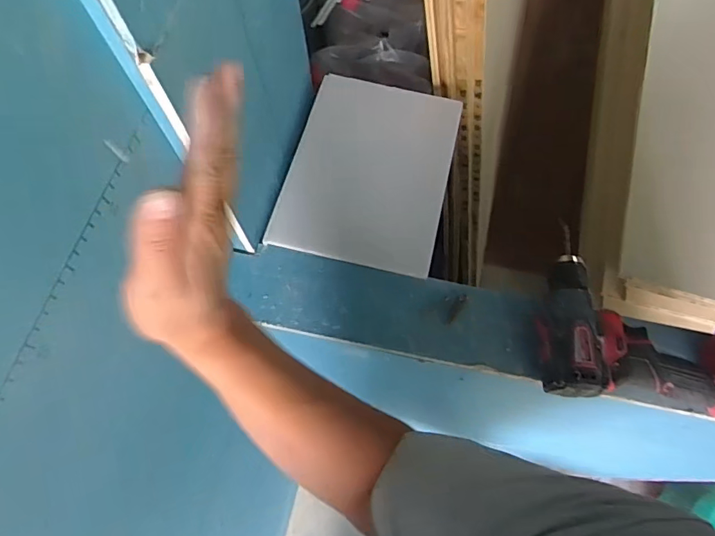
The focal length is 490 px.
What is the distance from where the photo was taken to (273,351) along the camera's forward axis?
0.363m

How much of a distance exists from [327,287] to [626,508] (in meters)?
0.363

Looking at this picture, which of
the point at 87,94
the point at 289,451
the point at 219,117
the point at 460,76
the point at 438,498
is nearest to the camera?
the point at 219,117

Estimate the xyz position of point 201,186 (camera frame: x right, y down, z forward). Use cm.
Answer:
(-8.4, -4.4, 26.9)

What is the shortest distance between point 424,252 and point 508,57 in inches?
59.03

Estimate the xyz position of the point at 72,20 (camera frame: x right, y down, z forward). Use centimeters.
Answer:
(-15.7, -13.7, 27.8)

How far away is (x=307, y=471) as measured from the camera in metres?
0.388

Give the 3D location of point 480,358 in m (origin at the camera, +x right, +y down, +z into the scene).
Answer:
(0.133, 0.097, 0.518)

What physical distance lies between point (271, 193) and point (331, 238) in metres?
0.089

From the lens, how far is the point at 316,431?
377 mm

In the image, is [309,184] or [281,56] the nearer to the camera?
[281,56]

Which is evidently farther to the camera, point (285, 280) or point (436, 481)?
point (285, 280)

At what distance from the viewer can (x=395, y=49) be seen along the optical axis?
2.238ft

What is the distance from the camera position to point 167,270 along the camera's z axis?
26.3cm

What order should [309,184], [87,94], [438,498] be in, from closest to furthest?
[87,94], [438,498], [309,184]

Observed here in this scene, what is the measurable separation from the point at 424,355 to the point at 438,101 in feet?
1.047

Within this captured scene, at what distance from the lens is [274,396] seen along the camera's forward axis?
1.170 ft

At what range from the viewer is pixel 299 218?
1.907 feet

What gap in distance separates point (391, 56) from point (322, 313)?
387 mm

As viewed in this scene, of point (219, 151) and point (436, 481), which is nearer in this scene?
point (219, 151)

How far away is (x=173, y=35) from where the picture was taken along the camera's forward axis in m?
0.332

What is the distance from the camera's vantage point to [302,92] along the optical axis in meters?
0.618

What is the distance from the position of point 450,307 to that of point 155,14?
14.89 inches
